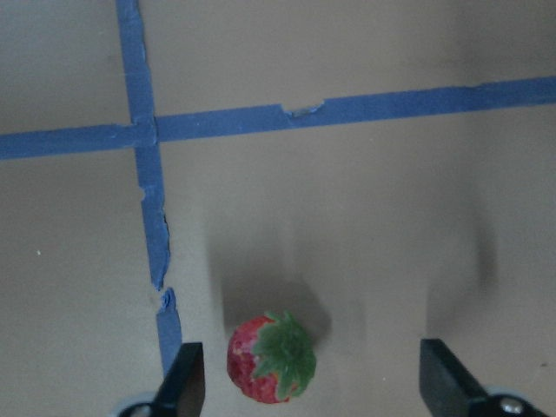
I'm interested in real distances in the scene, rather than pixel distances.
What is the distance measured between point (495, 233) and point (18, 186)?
7.56 inches

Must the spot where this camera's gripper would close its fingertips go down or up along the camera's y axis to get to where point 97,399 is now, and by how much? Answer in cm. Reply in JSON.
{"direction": "down", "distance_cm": 2.4}

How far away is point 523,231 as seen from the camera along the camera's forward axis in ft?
0.52

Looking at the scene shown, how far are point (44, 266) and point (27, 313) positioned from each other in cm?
2.2

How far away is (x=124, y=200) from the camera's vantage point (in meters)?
0.16

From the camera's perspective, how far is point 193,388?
13.2 cm

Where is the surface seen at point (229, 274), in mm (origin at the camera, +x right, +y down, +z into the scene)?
(-20, 27, 165)

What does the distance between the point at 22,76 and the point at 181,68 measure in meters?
0.06

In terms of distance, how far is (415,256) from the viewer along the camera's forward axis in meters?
0.16

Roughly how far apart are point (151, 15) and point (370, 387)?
173 millimetres

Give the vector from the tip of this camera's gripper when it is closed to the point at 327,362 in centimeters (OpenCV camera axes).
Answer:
(0.8, 0.6, 0.8)

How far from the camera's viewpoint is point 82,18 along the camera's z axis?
15.4 centimetres

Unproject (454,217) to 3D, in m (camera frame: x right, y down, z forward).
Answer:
(0.069, 0.003, 0.159)

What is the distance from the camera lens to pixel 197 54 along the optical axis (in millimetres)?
154

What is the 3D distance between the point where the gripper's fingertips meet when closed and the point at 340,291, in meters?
0.03

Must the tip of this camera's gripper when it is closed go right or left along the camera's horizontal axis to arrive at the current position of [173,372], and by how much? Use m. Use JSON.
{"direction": "left", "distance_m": 0.046}

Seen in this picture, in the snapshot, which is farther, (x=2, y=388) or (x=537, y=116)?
(x=2, y=388)

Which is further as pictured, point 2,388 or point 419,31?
point 2,388

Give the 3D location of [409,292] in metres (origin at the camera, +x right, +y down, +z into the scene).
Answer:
(0.053, 0.033, 0.163)

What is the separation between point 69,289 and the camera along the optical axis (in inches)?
6.60

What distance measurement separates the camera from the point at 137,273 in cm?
16.6

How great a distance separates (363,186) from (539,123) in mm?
70

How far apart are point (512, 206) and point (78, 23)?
0.598 ft

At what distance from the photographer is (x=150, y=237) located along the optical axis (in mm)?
164
